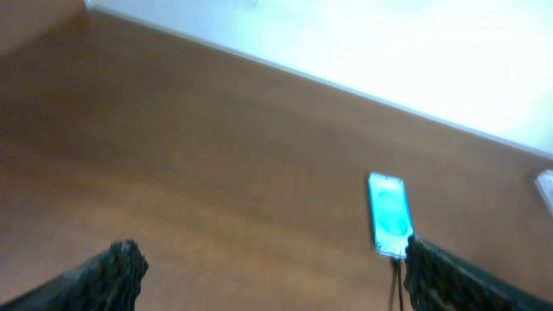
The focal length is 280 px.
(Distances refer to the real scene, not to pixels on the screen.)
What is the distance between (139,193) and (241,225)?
154 mm

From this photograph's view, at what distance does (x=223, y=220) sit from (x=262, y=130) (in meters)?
0.20

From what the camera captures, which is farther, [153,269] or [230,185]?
[230,185]

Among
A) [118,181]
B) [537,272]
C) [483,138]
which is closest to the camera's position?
[118,181]

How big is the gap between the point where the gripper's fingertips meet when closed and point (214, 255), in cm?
30.7

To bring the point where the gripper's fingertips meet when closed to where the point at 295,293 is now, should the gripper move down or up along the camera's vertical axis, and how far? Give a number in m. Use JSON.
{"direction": "down", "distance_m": 0.147}

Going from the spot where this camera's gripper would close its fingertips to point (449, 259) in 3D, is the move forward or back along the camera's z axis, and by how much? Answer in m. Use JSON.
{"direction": "back", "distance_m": 0.018}

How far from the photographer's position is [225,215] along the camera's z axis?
41.4 centimetres

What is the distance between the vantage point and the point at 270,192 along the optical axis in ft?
1.50

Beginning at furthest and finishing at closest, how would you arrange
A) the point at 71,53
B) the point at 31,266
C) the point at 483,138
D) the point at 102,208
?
the point at 483,138 > the point at 71,53 > the point at 102,208 > the point at 31,266

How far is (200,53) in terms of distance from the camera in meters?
0.66

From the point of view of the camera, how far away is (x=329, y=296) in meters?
0.37

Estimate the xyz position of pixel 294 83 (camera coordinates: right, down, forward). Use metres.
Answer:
(0.041, -0.172, 0.668)

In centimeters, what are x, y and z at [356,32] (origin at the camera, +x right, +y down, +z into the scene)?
(17.0, -26.4, 59.8)

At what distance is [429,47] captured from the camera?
586 millimetres

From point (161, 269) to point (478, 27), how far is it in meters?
0.69

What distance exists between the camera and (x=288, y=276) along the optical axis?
14.92 inches

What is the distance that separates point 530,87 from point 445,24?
246 mm

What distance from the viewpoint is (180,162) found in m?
0.45

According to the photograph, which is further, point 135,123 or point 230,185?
point 135,123

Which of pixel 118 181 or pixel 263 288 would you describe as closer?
pixel 263 288

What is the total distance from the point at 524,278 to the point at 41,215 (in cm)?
73.4

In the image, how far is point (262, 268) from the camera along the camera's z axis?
0.38 metres

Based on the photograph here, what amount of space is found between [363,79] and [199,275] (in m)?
0.55

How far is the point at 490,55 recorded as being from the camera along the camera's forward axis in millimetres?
571

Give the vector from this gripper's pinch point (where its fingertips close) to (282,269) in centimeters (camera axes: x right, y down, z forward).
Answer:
(0.8, 12.2, 28.7)

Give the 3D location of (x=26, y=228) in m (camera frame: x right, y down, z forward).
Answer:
(-0.309, 0.090, 0.342)
